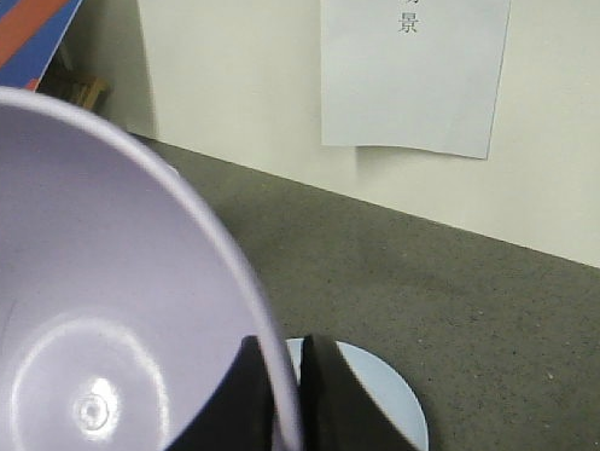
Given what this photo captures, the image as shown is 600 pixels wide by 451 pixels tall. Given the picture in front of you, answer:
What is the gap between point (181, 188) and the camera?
0.360ft

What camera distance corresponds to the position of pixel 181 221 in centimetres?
14.3

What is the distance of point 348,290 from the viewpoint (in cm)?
71.8

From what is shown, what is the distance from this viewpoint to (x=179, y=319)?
6.35 inches

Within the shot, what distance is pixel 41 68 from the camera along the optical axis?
2.837 feet

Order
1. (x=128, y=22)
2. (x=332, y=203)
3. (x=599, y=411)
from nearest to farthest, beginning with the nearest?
(x=599, y=411), (x=332, y=203), (x=128, y=22)

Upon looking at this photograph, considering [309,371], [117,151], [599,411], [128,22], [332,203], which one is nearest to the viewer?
[309,371]

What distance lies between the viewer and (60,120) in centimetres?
12.1

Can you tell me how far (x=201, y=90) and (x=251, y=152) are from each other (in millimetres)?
131

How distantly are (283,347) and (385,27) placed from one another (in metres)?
0.640

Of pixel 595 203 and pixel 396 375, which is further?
pixel 595 203

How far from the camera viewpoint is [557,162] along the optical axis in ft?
2.236

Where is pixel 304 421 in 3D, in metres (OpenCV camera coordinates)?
(0.001, 0.032, 0.098)

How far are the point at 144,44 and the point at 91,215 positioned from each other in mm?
912

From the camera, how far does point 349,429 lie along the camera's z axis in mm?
81

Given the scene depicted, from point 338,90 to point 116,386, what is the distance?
0.613 meters

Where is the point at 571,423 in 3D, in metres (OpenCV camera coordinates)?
(0.244, 0.179, 0.542)

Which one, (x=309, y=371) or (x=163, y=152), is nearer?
(x=309, y=371)

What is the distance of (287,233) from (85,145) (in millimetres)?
693

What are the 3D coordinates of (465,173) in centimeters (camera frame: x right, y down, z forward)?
(20.9, -6.6, 75.8)

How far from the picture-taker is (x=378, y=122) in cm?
75.3

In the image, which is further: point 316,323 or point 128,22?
point 128,22

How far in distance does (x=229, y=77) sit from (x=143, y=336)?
31.29 inches
